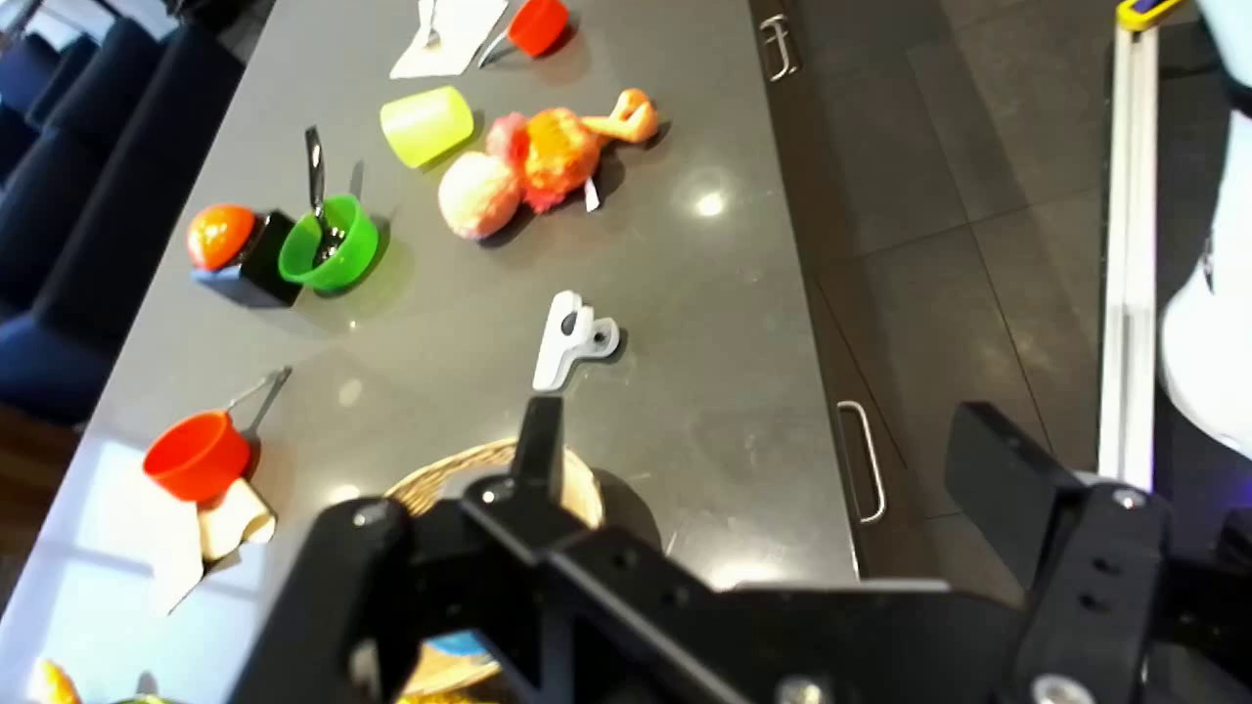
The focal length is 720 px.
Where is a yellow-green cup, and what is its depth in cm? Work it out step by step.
Pixel: (425, 127)
Edges: (388, 144), (467, 104)
Span in pixels = √((467 - 388)² + (144 - 104)²) = 89 px
True span ≈ 10.0 cm
Distance from the camera = focal length × true span / span in pixels = 720 × 10.0 / 89 = 80.9 cm
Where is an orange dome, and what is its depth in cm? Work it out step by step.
Pixel: (220, 238)
Edges: (192, 264), (240, 206)
Span in pixels = √((240 - 192)² + (264 - 206)²) = 75 px
True span ≈ 8.4 cm
Distance from the camera = focal length × true span / span in pixels = 720 × 8.4 / 75 = 80.6 cm
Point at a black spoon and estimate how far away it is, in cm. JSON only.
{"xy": [315, 166], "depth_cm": 84.8}
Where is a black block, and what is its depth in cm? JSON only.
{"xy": [259, 269], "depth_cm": 79.6}
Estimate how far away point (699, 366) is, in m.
0.533
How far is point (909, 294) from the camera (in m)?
1.452
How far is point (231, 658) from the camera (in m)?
0.621
